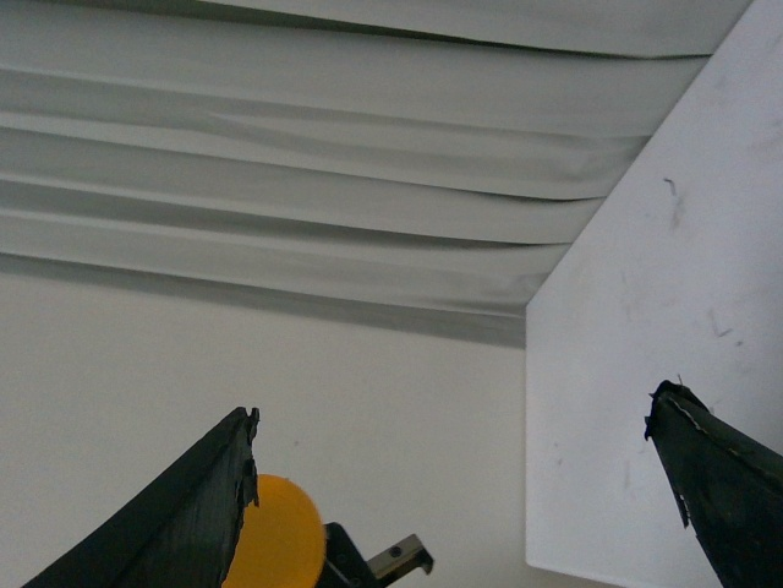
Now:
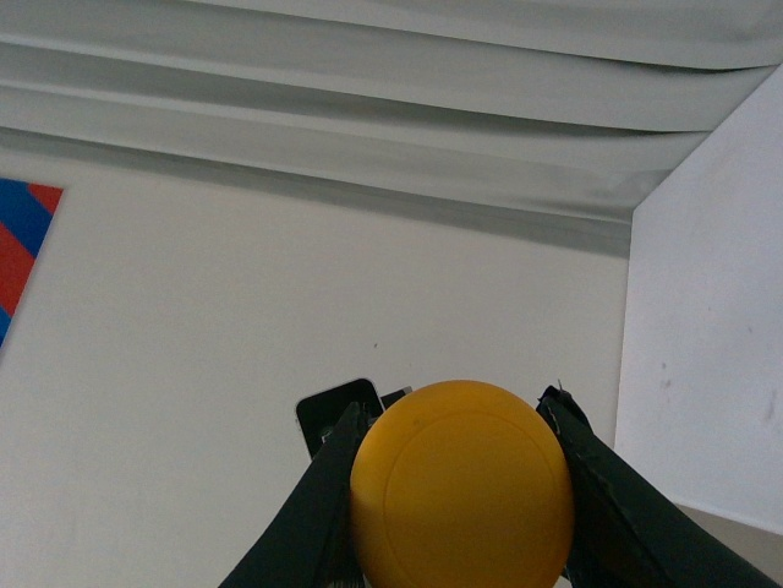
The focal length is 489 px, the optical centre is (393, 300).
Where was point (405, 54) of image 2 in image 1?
[311, 186]
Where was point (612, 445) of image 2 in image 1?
[523, 526]
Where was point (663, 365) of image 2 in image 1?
[556, 446]
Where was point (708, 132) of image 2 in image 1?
[570, 244]
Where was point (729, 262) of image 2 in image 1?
[592, 352]
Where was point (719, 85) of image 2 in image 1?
[567, 210]
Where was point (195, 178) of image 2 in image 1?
[120, 285]
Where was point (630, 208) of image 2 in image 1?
[523, 305]
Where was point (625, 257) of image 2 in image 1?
[523, 348]
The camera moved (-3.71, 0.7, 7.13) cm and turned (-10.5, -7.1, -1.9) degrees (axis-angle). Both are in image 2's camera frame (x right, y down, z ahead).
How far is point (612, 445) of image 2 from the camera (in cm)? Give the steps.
In image 1: (523, 526)
Lens distortion: small
Without the rotation = (523, 526) rotated by (10.5, 7.1, 1.9) degrees = (573, 436)
Disparity in x = 573 - 612 = -39 px
Pixels from centre = 573 - 393 = 180 px
Depth = (focal length * move right - pixels from centre * move ahead) / disparity = (489 * (-3.71) - 180 * 7.13) / (-39) = (-1814.19 - 1283.4) / (-39) = -3097.59 / (-39) = 79.4 cm
